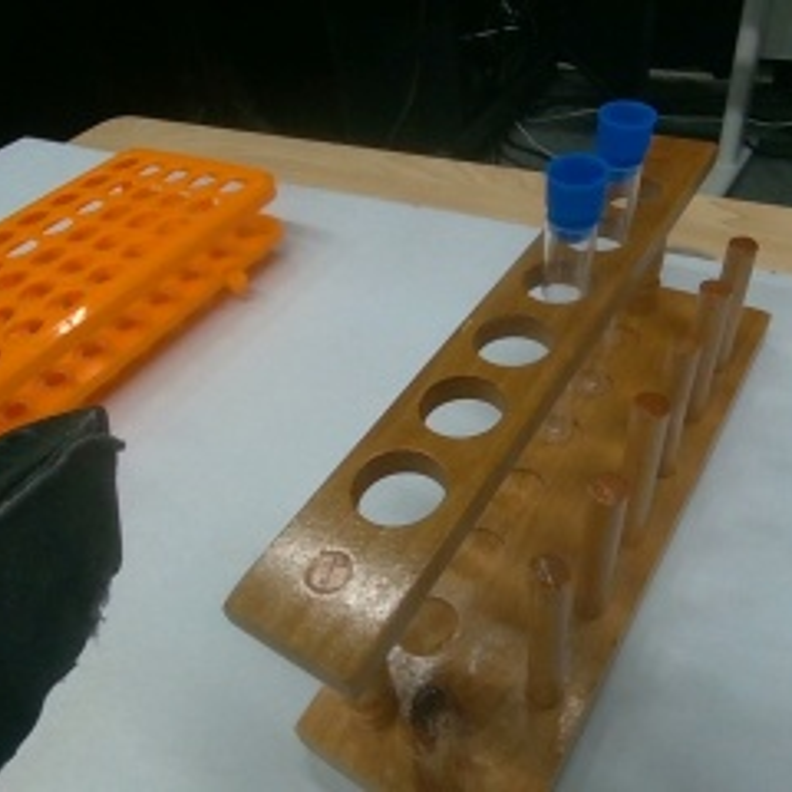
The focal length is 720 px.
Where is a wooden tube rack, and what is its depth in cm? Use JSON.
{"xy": [476, 579], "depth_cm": 22.8}
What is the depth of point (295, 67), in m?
1.56
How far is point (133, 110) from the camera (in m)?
1.50
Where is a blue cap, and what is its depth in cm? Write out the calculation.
Position in the image: (575, 169)
Edge pixels: (577, 153), (577, 229)
Size in the image = 229 − 153 = 76 px
True size ≈ 2.0 cm
Distance = focal length × true size / size in the image = 720 × 2.0 / 76 = 18.9 cm
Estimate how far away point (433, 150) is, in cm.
168.9
